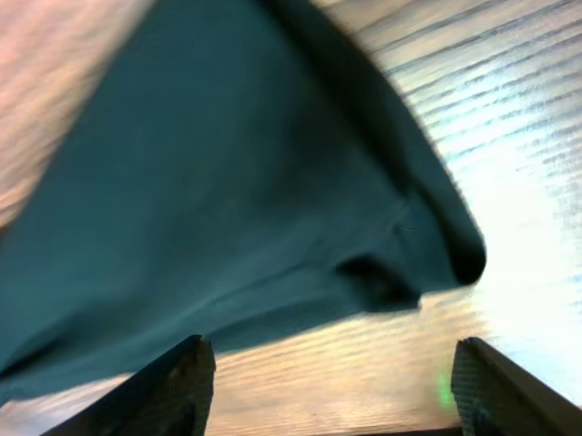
measured fingertip distance to the dark cloth at [242, 215]: 9.6 cm
